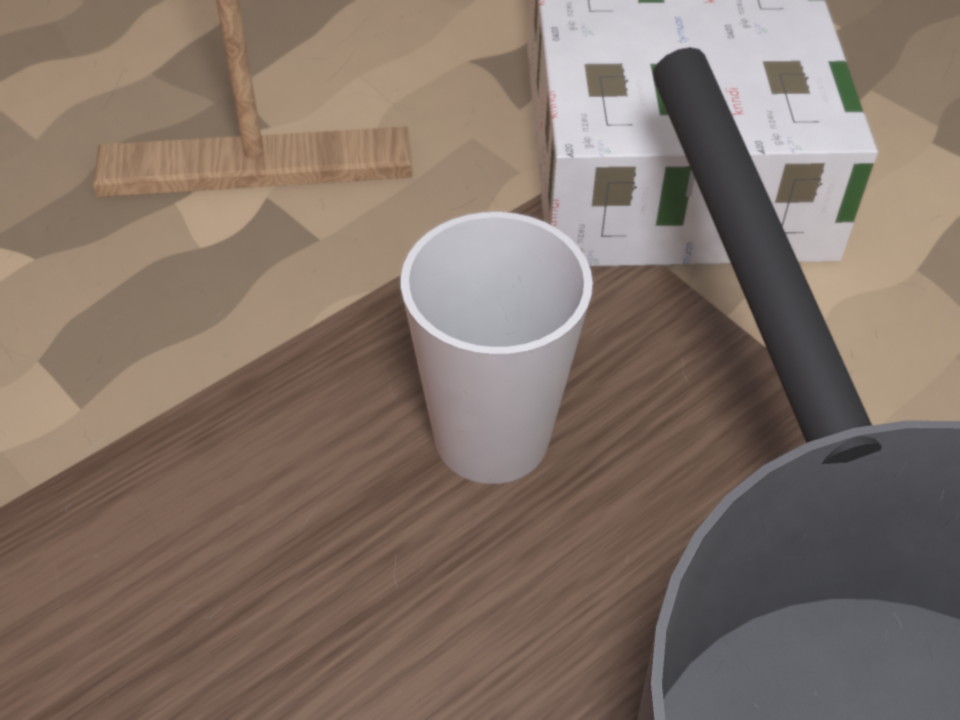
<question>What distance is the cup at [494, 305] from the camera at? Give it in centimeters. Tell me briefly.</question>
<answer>Depth: 51.7 cm.</answer>
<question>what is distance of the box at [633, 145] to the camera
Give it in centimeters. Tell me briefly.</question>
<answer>That's 55.4 cm.</answer>
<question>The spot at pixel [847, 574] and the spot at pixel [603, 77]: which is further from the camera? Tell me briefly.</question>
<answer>My answer is the spot at pixel [603, 77].</answer>
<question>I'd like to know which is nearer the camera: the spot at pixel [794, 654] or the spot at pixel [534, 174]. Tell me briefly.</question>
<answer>Should be the spot at pixel [794, 654].</answer>
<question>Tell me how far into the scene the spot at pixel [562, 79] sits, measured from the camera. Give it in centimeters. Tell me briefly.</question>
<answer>Approximately 58.2 cm.</answer>
